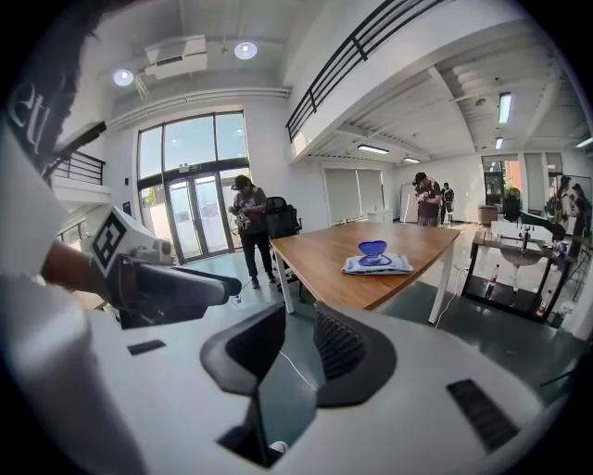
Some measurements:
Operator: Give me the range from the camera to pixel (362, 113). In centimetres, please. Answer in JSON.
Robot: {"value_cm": 200.3}
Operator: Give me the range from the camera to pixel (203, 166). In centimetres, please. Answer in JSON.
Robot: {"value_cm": 348.5}
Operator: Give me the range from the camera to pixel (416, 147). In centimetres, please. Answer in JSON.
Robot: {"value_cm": 336.0}
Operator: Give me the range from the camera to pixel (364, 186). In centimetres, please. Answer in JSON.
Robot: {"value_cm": 517.3}
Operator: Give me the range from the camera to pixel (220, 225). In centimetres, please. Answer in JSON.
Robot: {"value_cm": 396.0}
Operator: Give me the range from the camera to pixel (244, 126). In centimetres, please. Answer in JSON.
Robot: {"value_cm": 358.6}
